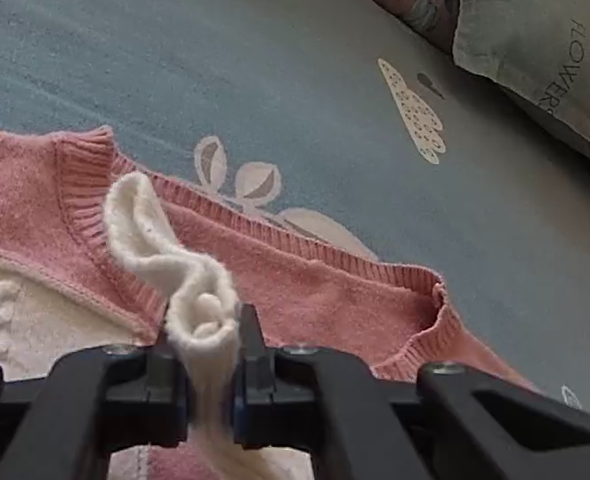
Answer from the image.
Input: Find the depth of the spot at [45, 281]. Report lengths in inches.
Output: 7.8
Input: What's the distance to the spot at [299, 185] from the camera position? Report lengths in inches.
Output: 13.8
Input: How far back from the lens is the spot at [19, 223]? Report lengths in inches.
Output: 8.0
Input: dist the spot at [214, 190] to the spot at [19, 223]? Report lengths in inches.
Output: 4.4
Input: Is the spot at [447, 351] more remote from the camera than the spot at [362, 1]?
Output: no
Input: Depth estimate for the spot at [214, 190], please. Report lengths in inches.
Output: 11.8
